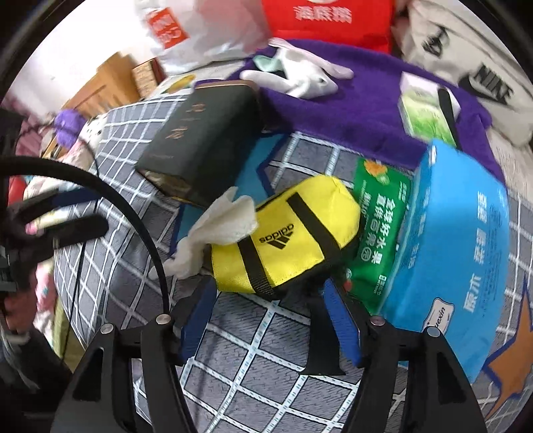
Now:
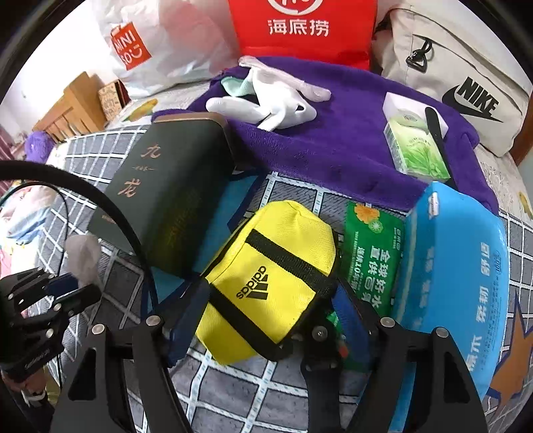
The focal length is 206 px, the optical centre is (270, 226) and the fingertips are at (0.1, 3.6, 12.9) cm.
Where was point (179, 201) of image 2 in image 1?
[215, 149]
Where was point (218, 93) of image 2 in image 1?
[251, 68]
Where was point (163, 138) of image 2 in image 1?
[205, 99]
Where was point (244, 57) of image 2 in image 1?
[273, 39]
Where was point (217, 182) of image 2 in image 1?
[248, 137]
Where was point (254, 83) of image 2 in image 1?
[283, 60]
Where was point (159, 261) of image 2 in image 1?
[196, 196]
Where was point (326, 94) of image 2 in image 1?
[348, 73]
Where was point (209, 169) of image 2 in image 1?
[242, 126]
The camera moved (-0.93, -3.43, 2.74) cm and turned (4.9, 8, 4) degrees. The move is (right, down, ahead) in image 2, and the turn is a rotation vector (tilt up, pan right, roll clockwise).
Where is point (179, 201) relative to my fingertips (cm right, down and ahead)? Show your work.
Match in image 1: (215, 149)
Lens distortion: too large to triangulate
Depth by eye ≈ 11.9 cm
Right of the camera ≈ -5.7 cm
Down from the camera ≈ -1.6 cm
From the fingertips = (right, down, depth) - fingertips = (-5.7, -1.6, 11.9) - (0.1, 3.6, 12.9) = (-5.8, -5.2, -1.0) cm
Between the fingers? no
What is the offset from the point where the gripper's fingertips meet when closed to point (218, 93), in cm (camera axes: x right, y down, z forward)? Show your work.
Match in image 1: (251, 68)
Lens distortion: too large to triangulate
Depth by eye ≈ 21.4 cm
Right of the camera ≈ -6.6 cm
Down from the camera ≈ -16.8 cm
From the fingertips = (right, down, depth) - fingertips = (-6.6, -16.8, 21.4) - (0.1, 3.6, 12.9) = (-6.7, -20.4, 8.5) cm
Between the fingers? no
